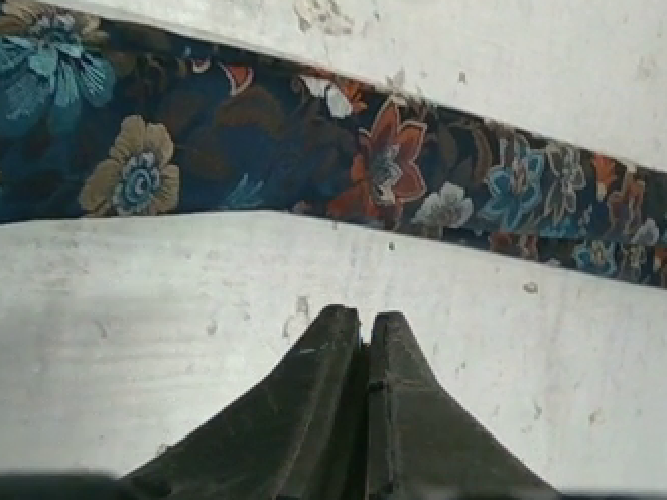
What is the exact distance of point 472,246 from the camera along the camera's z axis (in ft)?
0.93

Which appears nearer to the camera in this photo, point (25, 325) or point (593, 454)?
point (25, 325)

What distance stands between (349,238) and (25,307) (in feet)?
0.31

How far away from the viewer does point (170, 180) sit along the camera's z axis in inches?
6.81

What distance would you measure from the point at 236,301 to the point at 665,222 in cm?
23.9

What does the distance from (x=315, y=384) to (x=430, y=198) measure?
138 millimetres

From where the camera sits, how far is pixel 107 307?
186mm

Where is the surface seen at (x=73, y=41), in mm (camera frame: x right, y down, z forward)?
(-43, -34, 146)

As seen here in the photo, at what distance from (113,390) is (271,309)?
0.05 metres

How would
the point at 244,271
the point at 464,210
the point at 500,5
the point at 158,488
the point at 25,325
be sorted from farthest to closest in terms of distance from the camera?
1. the point at 500,5
2. the point at 464,210
3. the point at 244,271
4. the point at 25,325
5. the point at 158,488

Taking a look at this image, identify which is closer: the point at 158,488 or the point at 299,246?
the point at 158,488

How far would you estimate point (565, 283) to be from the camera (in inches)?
13.51

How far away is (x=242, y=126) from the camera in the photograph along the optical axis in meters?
0.18

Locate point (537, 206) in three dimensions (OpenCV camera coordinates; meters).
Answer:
(0.068, -0.014, 0.284)

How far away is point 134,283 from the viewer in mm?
190

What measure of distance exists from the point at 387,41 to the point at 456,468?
7.00 inches

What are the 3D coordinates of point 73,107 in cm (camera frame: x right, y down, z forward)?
(-4.2, -2.3, 14.5)

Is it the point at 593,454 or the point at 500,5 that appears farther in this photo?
the point at 593,454

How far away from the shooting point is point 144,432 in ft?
0.65

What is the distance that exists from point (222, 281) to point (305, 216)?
0.097 feet

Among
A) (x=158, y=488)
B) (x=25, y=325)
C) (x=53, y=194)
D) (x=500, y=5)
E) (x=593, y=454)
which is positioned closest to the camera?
(x=158, y=488)

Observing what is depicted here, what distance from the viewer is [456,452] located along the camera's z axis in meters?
0.08

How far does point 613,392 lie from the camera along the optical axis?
0.40m
